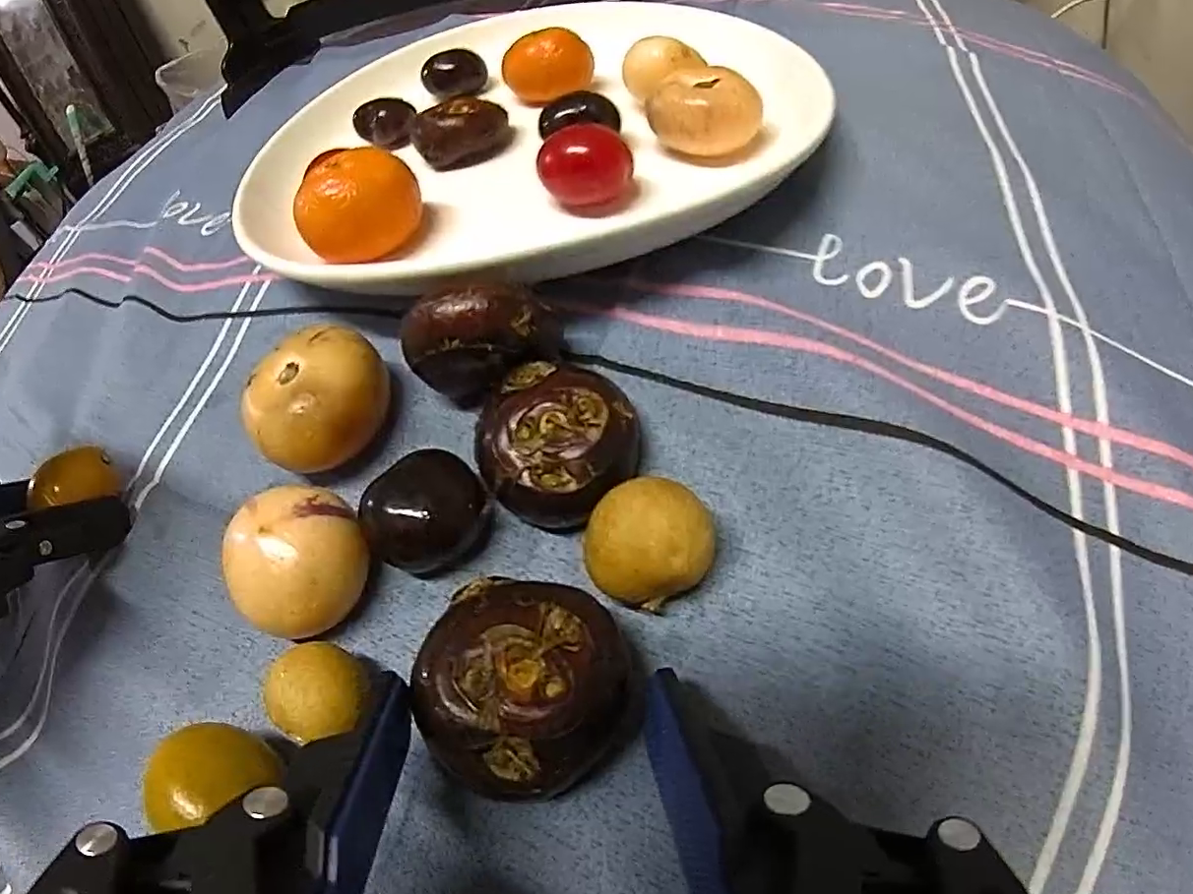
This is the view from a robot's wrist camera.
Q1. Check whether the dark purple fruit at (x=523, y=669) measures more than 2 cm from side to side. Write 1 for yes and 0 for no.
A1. 1

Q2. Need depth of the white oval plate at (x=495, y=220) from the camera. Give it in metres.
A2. approx. 0.200 m

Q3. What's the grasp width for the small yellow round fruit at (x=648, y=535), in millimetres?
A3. approx. 28 mm

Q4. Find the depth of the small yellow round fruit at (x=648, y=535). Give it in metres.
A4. approx. 0.121 m

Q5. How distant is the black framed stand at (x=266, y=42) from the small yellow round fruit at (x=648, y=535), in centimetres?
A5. approx. 58.9 cm

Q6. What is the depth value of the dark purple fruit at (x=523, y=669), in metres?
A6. approx. 0.113 m

